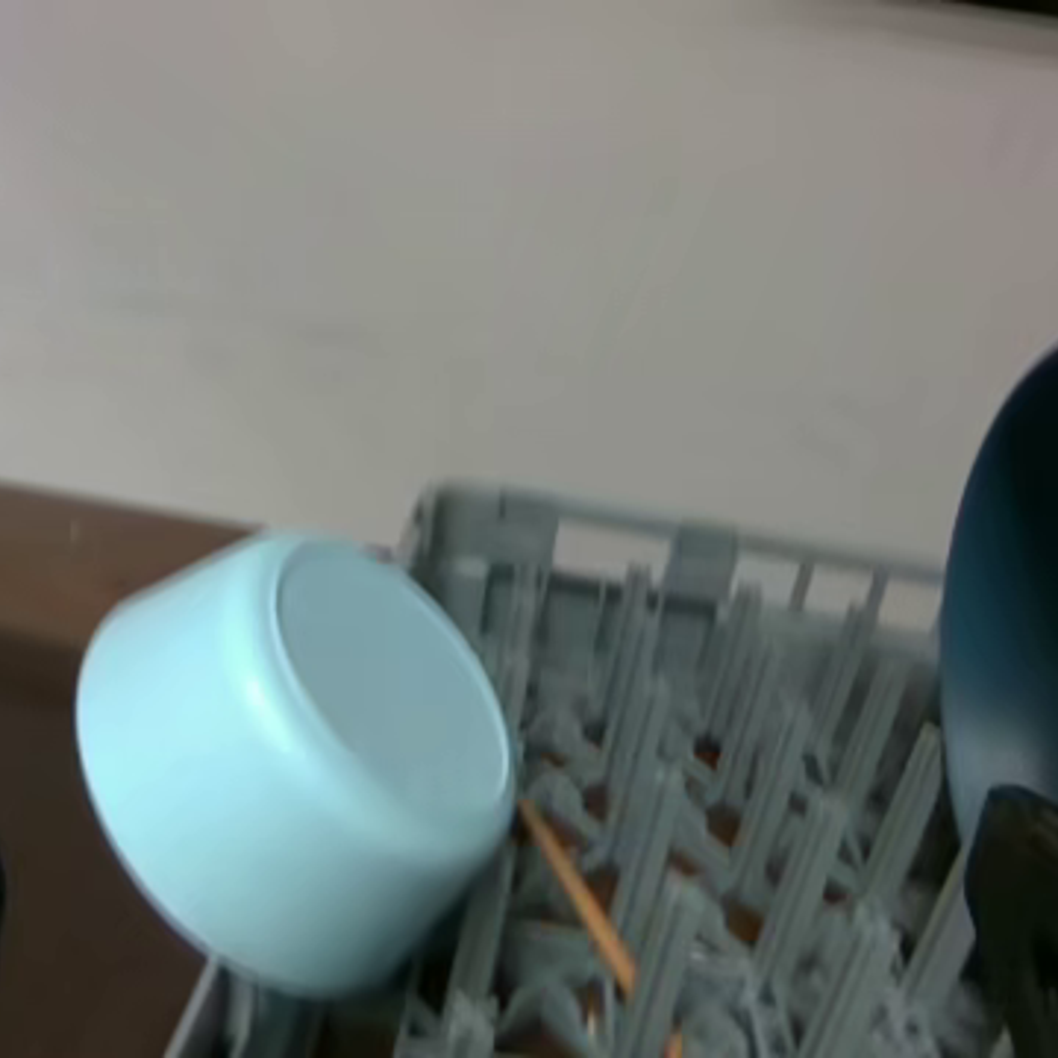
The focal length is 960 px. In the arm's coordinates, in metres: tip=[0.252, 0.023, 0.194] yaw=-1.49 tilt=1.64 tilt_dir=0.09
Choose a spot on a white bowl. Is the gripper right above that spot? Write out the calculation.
White bowl: at (295, 745)
Going straight down, the gripper lands: below the image
Error right in the image ~ -0.034 m
Error up in the image ~ 0.093 m
Image right, in the arm's axes = (cos(yaw), sin(yaw)) = (cos(-1.49), sin(-1.49)) = (0.081, -0.997)
Image up, in the arm's axes = (-sin(yaw), cos(yaw)) = (0.997, 0.081)
Move = error right * image right + error up * image up = -0.034 * (0.081, -0.997) + 0.093 * (0.997, 0.081) = (0.090, 0.041) m
New position = tip + move = (0.252, 0.023) + (0.090, 0.041) = (0.342, 0.064) m
Length of the move = sqrt(0.090**2 + 0.041**2) = 0.099 m
Lined up (within 0.02 m)? 0.099 >= 0.02, so no
